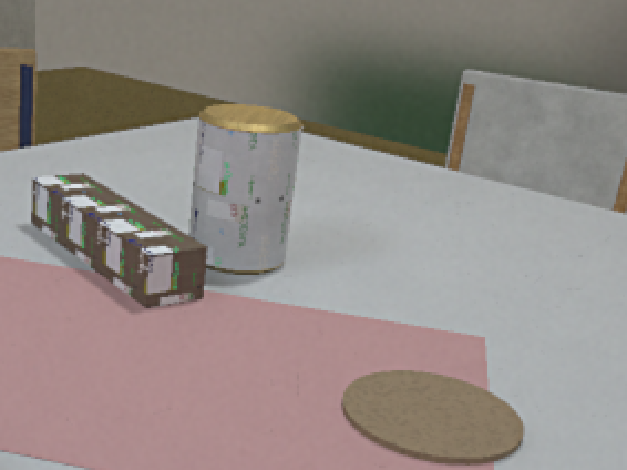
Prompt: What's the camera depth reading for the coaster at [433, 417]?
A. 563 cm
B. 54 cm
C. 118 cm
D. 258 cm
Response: B.

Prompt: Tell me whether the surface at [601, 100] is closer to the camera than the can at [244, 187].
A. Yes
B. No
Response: B.

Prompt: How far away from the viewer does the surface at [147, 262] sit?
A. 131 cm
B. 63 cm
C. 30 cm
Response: B.

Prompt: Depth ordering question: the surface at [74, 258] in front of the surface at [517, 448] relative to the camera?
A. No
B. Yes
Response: A.

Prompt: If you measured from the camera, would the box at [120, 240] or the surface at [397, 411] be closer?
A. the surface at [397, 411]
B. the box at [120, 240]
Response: A.

